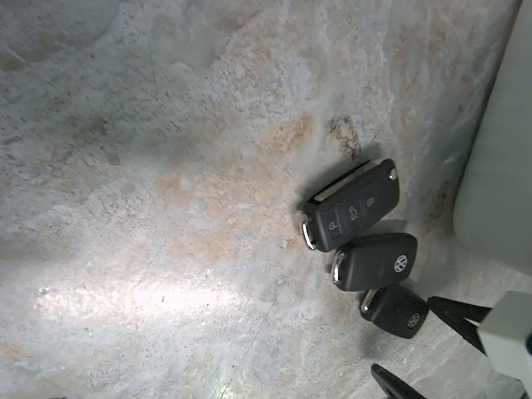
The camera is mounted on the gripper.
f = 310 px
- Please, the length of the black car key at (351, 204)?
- 6.5 cm.
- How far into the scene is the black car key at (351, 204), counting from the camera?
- 17.5 cm.
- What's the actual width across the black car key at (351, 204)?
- 3.4 cm.
